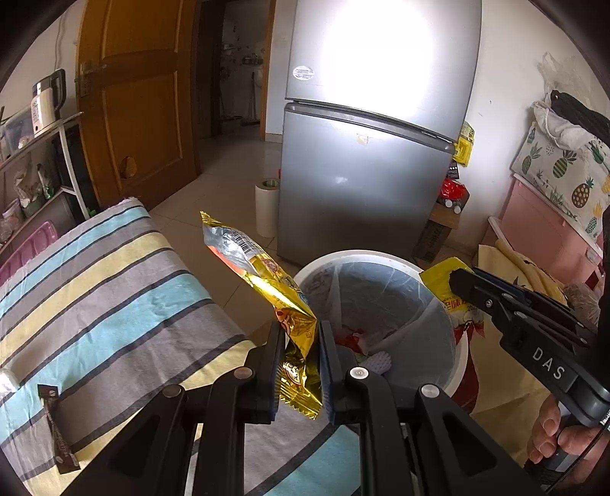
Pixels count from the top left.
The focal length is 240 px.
What distance separates pixel (171,239) from the camera? Report lengths in cm. 102.2 cm.
In the actual world, pixel (161,202) is how far from pixel (403,143)? Report lengths in cm. 138.2 cm.
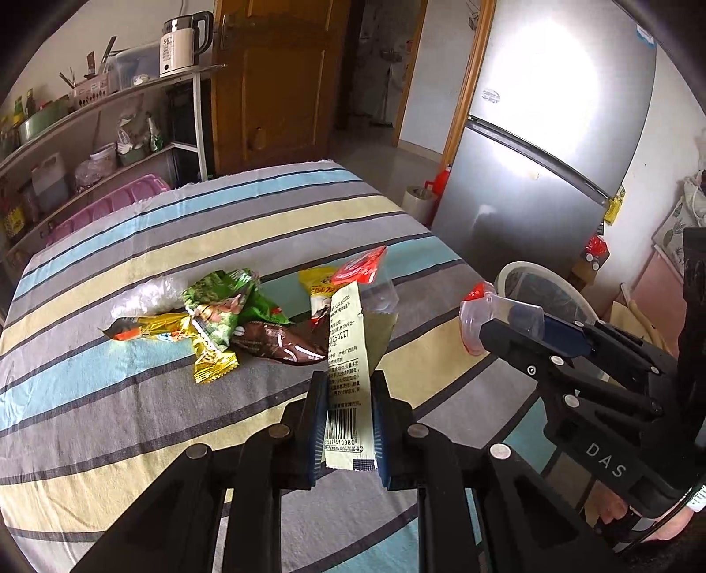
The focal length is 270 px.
What distance separates pixel (148,390) from the camera? Report lengths in cm. 14.3 cm.
In the actual world, pixel (195,411) is how far from pixel (313,159)? Report lengths in cm. 165.2 cm.
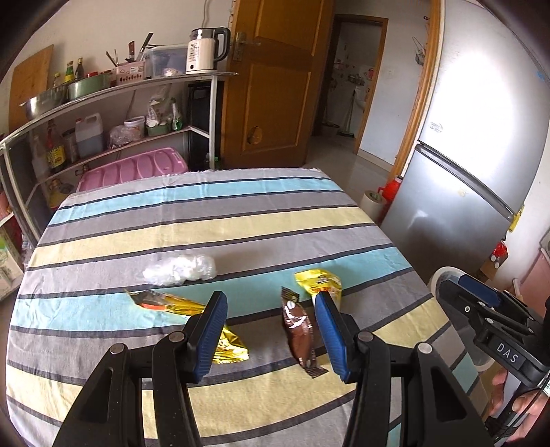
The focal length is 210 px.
What distance separates pixel (221,315) from the camera? Report lengths in cm. 10.4 cm.
In the actual world, pixel (266,343) is how far from pixel (273,389)? Report lengths in cm. 4.3 cm.
